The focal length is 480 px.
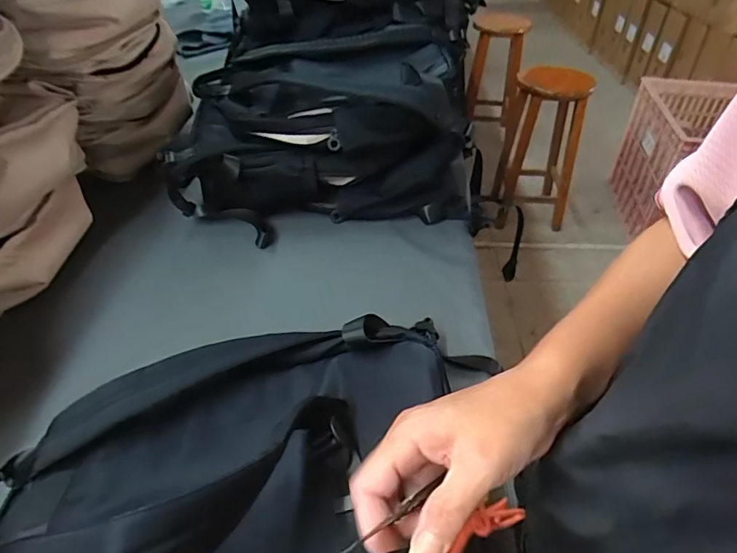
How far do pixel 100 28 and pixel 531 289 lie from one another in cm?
161.5

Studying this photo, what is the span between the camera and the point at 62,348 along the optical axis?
22.59 inches

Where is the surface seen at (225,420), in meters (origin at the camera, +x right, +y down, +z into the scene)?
(-0.124, 0.125, 0.415)

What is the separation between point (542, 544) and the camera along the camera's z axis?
27.7cm

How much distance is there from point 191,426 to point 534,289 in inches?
66.24

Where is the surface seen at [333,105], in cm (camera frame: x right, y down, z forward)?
(-5.1, -24.9, 70.0)

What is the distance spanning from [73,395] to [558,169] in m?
2.133

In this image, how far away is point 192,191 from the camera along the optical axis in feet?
2.748

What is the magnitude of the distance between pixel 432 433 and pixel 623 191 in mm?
2375

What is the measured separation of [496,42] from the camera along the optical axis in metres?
2.522

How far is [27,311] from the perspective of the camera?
1.993 ft

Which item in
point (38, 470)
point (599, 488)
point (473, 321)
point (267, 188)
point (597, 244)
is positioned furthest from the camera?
point (597, 244)

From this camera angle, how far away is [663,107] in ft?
6.954

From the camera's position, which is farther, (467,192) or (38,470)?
(467,192)

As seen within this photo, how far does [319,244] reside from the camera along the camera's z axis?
69.1 cm

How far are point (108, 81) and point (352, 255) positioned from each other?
0.482 m

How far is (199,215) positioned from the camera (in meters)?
0.735

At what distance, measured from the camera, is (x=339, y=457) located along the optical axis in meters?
0.378

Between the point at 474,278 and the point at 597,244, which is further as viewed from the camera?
the point at 597,244

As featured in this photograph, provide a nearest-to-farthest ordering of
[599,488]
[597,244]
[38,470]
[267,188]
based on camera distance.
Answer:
[599,488]
[38,470]
[267,188]
[597,244]

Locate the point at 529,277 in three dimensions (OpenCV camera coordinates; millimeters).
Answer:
(638, 4, 1908)

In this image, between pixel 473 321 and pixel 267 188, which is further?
pixel 267 188

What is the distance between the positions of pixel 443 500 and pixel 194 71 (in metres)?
1.571
